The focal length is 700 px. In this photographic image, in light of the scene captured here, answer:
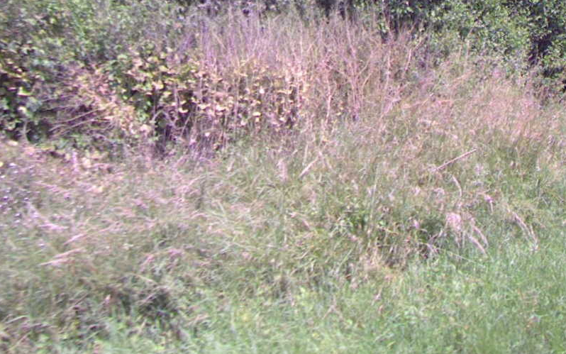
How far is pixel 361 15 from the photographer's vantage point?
8.25m

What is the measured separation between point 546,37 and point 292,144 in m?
7.04

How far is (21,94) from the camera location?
6034mm

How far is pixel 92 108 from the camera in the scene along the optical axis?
19.0 feet

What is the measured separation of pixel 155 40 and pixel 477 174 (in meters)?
3.27

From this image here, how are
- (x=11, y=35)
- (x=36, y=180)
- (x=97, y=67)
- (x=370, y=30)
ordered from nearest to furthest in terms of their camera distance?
(x=36, y=180) → (x=11, y=35) → (x=97, y=67) → (x=370, y=30)

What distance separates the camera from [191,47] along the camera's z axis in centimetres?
702

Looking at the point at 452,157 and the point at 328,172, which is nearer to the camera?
the point at 328,172

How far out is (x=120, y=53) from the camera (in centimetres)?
643

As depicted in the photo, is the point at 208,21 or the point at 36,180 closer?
the point at 36,180

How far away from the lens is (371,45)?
7.75 meters

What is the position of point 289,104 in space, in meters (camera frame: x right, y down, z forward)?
(0.06, -0.69, 6.96)

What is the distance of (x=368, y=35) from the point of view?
7.99m

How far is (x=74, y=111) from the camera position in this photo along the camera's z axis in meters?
6.46

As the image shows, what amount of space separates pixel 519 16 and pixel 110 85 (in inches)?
284

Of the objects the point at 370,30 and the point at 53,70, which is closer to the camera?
the point at 53,70

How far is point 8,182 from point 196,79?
8.32 feet

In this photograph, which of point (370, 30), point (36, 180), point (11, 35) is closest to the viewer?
point (36, 180)

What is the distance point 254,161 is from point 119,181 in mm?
1348

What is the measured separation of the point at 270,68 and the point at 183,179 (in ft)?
4.62

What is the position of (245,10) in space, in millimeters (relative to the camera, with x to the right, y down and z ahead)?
(-423, -1773, 7714)

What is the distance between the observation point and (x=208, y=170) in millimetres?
5562

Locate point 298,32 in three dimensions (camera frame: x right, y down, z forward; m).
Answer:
(0.17, -1.52, 7.62)
